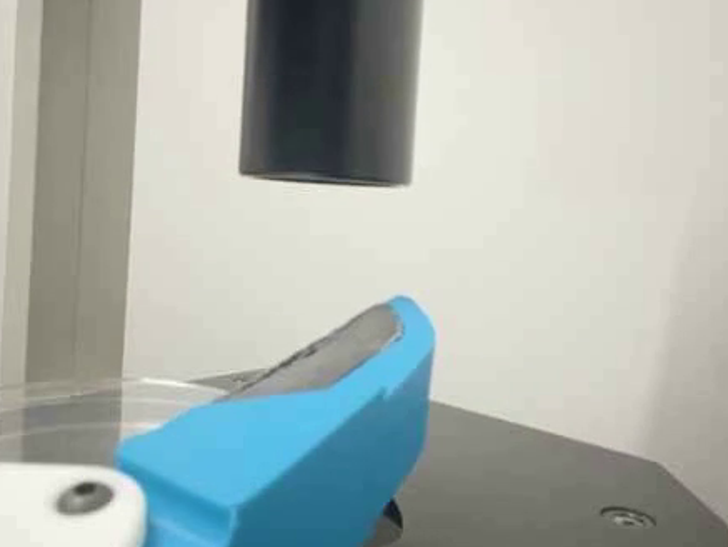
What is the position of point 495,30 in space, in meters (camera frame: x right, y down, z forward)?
(0.076, -0.140, 0.413)

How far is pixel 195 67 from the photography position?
21.61 inches

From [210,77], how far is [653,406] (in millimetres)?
382

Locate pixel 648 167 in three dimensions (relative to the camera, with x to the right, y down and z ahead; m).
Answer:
(0.148, -0.055, 0.380)

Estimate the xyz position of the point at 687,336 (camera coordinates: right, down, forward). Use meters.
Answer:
(0.165, 0.031, 0.378)

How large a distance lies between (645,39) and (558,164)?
0.077m

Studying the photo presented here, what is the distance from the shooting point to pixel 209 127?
21.90 inches

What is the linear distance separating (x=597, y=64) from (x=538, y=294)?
0.131m

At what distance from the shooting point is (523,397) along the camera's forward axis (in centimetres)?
42.5

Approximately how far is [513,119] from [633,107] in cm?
6.5

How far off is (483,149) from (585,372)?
0.139 m

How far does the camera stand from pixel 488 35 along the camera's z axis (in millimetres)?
416

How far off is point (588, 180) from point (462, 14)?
4.87 inches

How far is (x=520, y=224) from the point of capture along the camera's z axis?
0.423 meters

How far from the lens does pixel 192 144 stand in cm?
55.9

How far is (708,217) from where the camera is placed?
0.367 m

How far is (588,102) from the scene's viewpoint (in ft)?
1.289

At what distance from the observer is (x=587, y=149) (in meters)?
0.397
